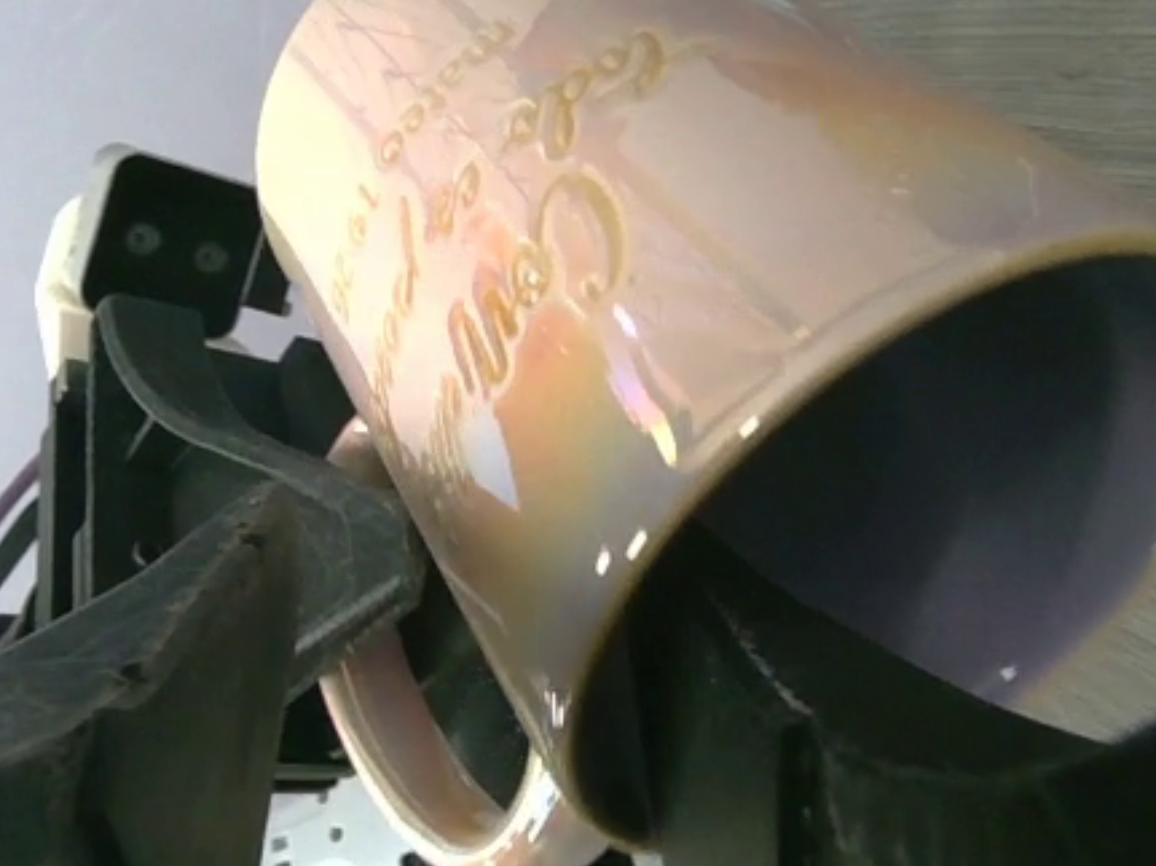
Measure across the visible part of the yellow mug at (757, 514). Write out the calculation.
Real size ≈ 12.1 cm
Edge pixels: (273, 240), (1041, 675)
Apparent size = sqrt((1041 - 273)^2 + (675 - 240)^2) = 883 px
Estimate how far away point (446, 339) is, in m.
0.13
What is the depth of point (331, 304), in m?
0.16
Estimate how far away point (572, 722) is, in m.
0.11
